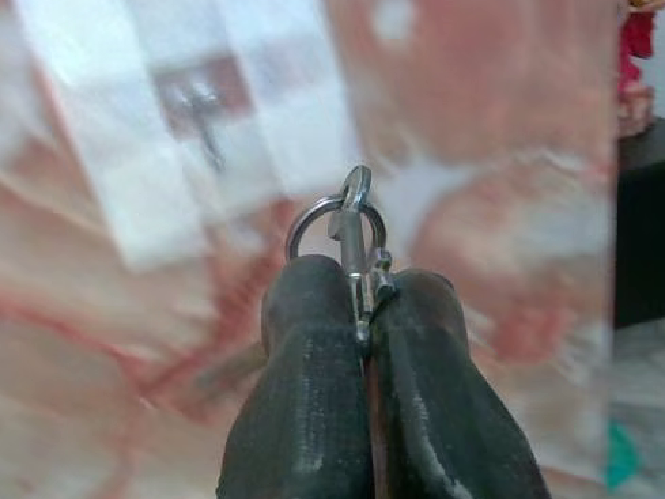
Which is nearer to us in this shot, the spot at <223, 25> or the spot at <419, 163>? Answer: the spot at <223, 25>
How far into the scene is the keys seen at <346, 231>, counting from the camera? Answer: around 12.9 centimeters
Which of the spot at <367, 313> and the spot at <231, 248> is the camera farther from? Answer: the spot at <231, 248>
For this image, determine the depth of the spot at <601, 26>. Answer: around 20.6 centimeters
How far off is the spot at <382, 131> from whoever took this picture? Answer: around 20.4 centimeters
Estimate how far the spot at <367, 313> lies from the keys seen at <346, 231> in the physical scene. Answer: around 4.2 centimeters
